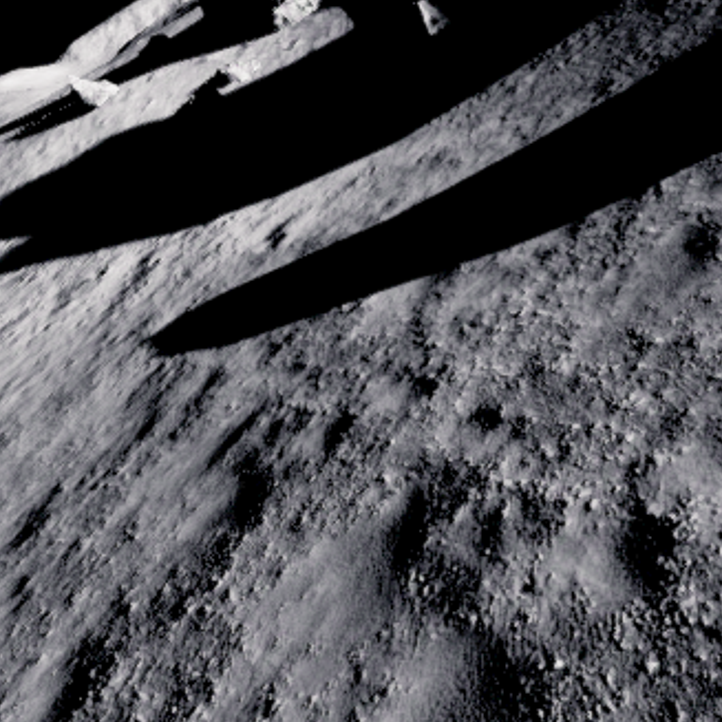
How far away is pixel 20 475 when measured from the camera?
1168 centimetres

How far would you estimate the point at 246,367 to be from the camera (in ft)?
35.8

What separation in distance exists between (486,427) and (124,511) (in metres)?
4.86

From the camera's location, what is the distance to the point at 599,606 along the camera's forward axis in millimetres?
3848

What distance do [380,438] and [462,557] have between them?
227 centimetres

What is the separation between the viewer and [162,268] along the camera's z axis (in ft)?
62.5

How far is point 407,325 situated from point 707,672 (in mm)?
6378

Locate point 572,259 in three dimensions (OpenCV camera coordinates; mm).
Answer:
(2530, -1192, 8107)

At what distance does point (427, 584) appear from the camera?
4.82 m

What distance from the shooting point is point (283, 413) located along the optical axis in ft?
28.9

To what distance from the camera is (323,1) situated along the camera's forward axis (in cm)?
3468

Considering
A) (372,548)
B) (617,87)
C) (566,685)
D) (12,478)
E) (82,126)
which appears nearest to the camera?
(566,685)

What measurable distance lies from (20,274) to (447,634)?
22.7m

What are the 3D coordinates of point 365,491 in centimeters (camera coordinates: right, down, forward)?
(8, 116, 629)

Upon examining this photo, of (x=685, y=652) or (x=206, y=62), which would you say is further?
(x=206, y=62)

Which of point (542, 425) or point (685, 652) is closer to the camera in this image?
point (685, 652)

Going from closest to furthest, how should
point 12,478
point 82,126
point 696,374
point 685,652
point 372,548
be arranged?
1. point 685,652
2. point 696,374
3. point 372,548
4. point 12,478
5. point 82,126

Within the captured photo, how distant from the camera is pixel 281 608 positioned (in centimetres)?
552

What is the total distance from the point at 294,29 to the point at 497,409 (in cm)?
3217

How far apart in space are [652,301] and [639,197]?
279cm

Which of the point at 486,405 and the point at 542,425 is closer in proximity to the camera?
the point at 542,425

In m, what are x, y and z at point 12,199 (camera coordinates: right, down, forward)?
(-13.53, -6.33, 30.05)

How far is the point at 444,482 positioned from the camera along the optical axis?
573 cm
